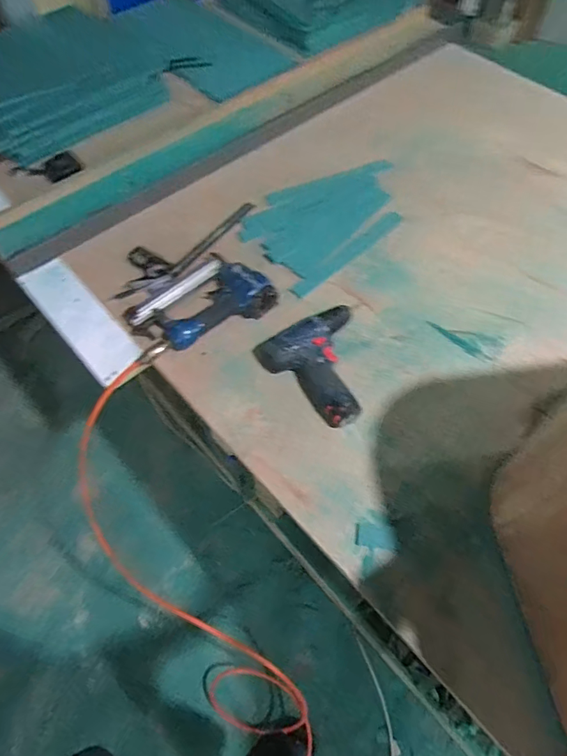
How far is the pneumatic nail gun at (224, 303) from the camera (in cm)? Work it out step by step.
Edges: (137, 334), (248, 267)
Real size ≈ 22.5 cm
Size in pixels = √((248 − 137)² + (334 − 267)²) = 130 px
Focal length ≈ 470 px
Depth = focal length × real size / size in pixels = 470 × 22.5 / 130 = 81.3 cm
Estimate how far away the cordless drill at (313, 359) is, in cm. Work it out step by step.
Edges: (336, 306), (336, 428)
Real size ≈ 20.0 cm
Size in pixels = 428 − 306 = 122 px
Depth = focal length × real size / size in pixels = 470 × 20.0 / 122 = 77.0 cm
